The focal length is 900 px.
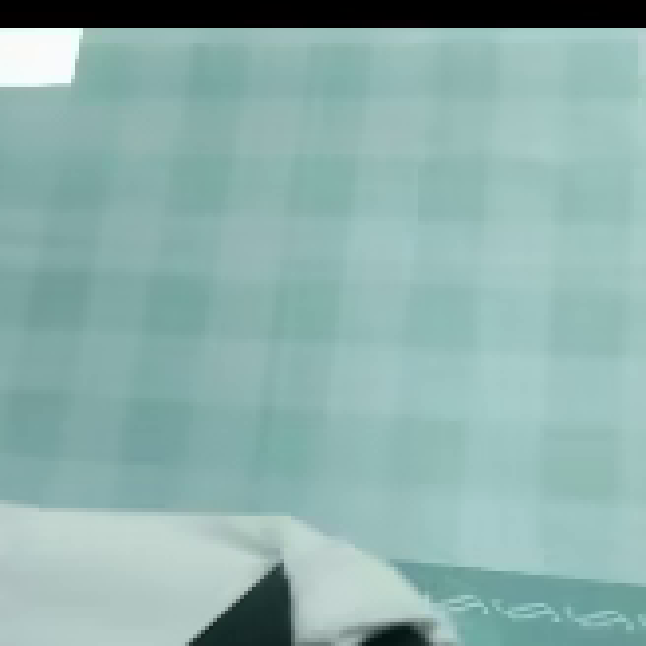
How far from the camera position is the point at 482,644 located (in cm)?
44.4

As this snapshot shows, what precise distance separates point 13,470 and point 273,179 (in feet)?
0.781

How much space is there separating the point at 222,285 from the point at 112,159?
121mm

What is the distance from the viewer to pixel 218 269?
21.77 inches

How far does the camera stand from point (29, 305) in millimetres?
567

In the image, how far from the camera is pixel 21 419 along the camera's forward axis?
0.540 metres

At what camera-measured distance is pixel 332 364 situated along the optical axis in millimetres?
518

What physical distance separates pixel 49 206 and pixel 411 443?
283 millimetres

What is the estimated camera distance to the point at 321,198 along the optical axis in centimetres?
56.0

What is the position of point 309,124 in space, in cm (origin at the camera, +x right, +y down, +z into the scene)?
(-0.9, -12.4, 58.0)

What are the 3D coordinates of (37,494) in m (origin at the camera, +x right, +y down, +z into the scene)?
(-0.169, 0.101, 0.523)

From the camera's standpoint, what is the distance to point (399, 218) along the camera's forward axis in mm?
547

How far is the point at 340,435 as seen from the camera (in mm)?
500

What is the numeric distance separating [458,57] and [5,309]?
32.2 centimetres

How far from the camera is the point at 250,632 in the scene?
5.77 inches

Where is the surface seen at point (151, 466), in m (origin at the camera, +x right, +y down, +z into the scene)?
(-0.099, 0.083, 0.512)

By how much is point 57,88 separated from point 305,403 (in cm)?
28.4

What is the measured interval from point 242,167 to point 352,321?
0.128m
